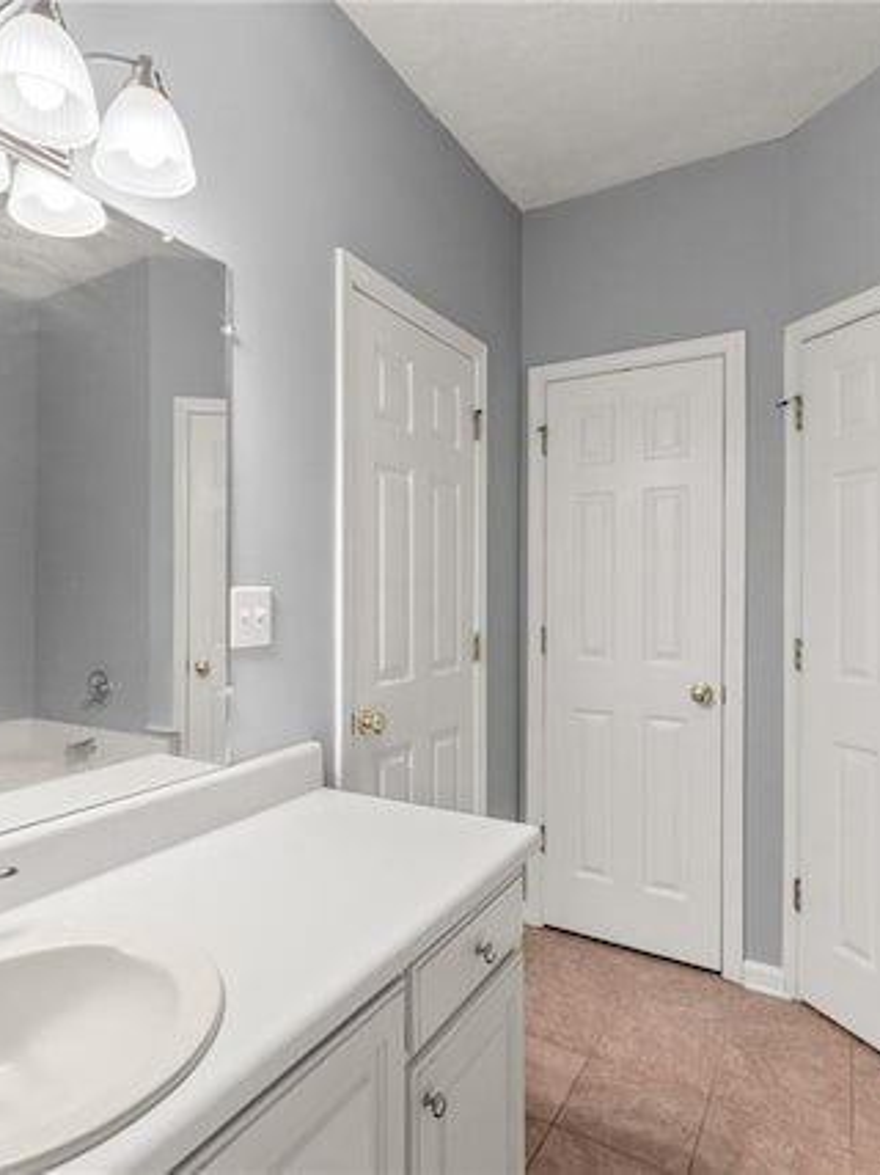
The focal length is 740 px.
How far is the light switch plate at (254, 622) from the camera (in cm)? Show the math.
Endpoints: (251, 585), (251, 650)
True span ≈ 13.3 cm
Span in the image = 650 - 585 = 65 px
Depth = focal length * true span / span in the image = 740 * 13.3 / 65 = 151.4 cm
